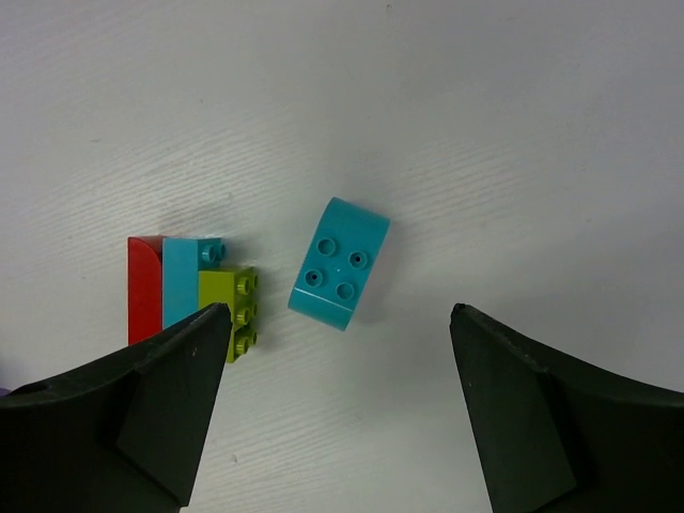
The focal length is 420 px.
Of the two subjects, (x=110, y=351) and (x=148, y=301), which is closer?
(x=148, y=301)

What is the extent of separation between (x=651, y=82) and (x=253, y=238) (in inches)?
8.90

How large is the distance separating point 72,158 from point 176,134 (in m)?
0.066

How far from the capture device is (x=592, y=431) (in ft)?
0.216

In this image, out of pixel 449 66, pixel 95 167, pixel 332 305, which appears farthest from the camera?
pixel 95 167

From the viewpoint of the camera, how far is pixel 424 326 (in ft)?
0.769

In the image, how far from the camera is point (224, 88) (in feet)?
0.769

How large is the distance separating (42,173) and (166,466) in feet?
0.734

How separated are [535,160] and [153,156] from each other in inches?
8.37

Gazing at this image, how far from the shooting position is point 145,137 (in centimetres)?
24.0

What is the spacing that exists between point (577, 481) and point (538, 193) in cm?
18.2

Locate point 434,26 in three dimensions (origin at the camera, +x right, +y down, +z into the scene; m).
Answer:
(0.051, -0.122, 0.223)

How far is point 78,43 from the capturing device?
240mm

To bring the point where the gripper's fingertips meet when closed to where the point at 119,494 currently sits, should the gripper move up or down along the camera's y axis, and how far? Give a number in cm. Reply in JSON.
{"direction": "down", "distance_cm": 2.5}

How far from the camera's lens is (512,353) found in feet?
0.316

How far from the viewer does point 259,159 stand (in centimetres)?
23.6

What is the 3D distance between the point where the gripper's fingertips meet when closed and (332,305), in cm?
5.2

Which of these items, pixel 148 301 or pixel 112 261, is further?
pixel 112 261

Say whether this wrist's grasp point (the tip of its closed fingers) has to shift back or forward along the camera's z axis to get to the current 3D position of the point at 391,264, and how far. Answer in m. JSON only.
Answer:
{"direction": "forward", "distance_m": 0.085}

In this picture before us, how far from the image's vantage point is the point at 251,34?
231mm

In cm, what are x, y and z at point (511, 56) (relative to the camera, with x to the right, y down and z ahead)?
(9.2, -10.5, 22.0)

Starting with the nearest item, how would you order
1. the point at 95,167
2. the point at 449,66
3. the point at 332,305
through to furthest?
the point at 332,305
the point at 449,66
the point at 95,167

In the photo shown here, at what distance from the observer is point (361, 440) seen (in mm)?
242

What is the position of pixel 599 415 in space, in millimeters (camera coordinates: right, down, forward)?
(40, 25, 64)

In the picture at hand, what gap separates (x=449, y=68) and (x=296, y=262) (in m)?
0.133

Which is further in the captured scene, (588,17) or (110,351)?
(110,351)

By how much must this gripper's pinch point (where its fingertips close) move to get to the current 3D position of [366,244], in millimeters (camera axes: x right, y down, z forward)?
(13, -26, 49)
